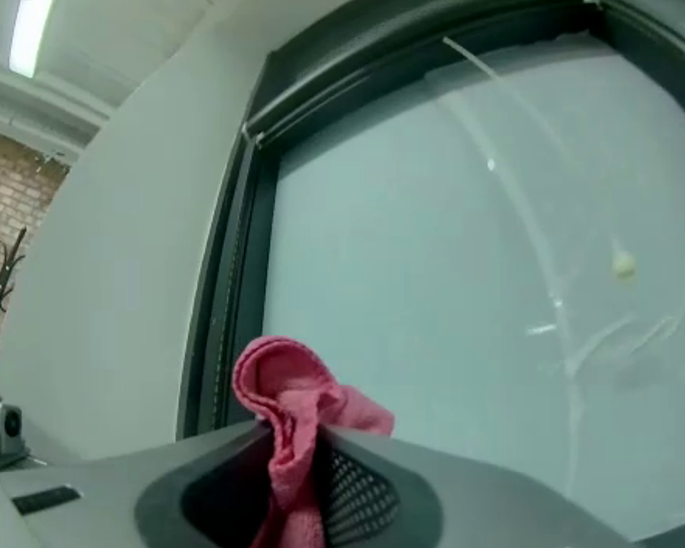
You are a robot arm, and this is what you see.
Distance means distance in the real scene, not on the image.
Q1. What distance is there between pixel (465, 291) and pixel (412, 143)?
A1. approximately 10 inches

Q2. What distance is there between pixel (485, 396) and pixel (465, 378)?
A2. approximately 1 inch

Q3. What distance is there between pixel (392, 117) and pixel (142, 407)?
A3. approximately 26 inches

